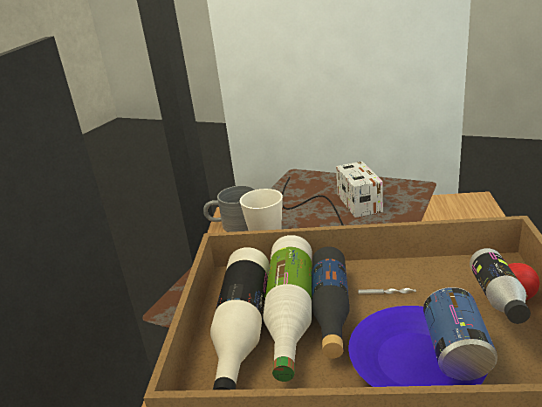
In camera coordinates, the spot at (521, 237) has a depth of 92.5 cm.
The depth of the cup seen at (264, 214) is 101.0 cm.
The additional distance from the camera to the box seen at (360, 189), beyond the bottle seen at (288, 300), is 32.7 cm.
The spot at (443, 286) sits 88.0 cm from the camera.
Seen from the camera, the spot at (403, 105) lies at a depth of 140.6 cm.
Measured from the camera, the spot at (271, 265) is 88.7 cm away.
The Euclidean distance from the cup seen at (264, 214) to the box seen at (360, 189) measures 23.1 cm.
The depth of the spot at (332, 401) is 61.5 cm.
